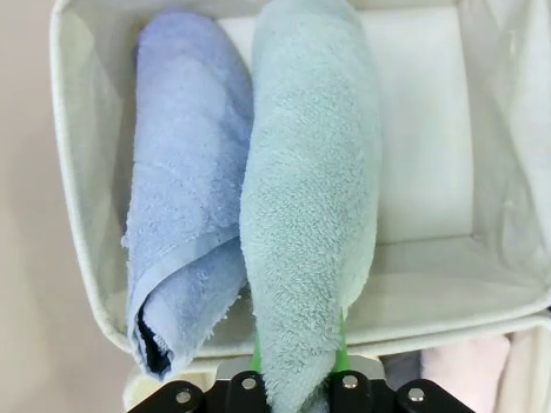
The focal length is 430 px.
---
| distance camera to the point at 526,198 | 24.8 cm |
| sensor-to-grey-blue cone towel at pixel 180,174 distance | 20.8 cm |
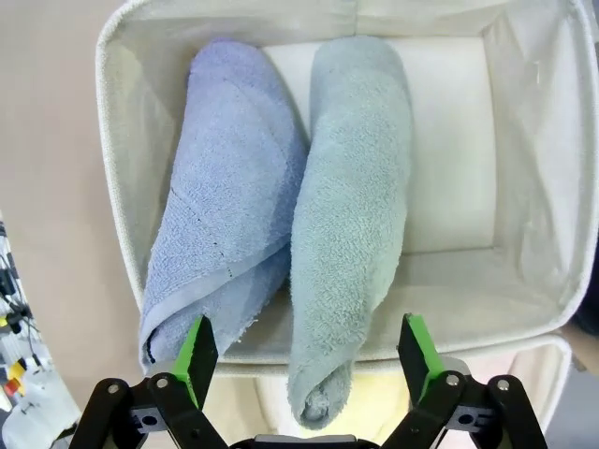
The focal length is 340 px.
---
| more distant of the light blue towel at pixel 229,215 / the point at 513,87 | The point at 513,87 |
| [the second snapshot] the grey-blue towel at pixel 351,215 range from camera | 15.3 cm |
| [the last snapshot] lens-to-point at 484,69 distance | 24.2 cm |
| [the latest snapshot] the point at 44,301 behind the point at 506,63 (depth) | 17.7 cm |
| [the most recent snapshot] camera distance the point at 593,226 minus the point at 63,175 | -17.5 cm |
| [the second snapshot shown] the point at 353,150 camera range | 17.5 cm |
